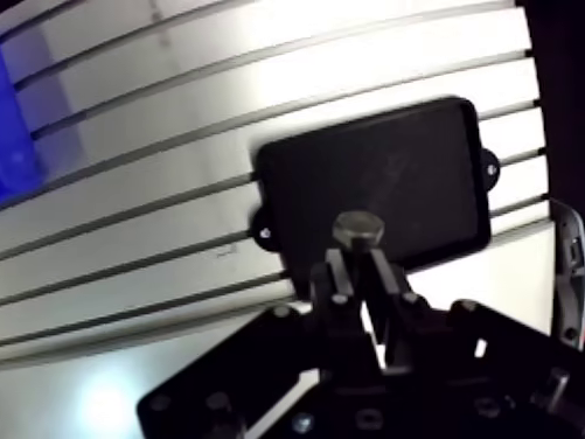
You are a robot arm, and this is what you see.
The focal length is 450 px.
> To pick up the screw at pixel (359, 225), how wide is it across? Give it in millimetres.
19 millimetres
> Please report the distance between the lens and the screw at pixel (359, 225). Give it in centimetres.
It's 17.0 centimetres away.
